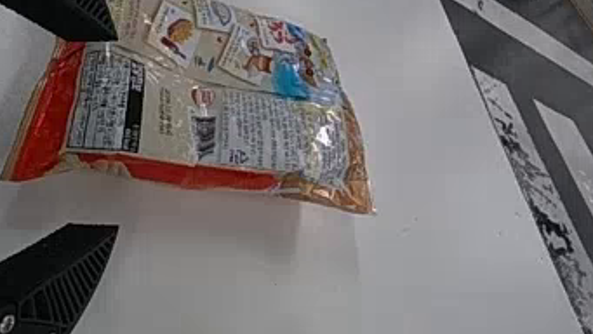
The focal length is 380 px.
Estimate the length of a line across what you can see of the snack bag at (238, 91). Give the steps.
Physical size: about 19.7 cm
Edge pixels: (46, 74), (348, 102)
Size in pixels = sqrt((348 - 46)^2 + (102 - 74)^2) = 303 px
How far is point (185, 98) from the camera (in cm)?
22.1
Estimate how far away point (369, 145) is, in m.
0.356
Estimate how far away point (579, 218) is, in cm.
223.5
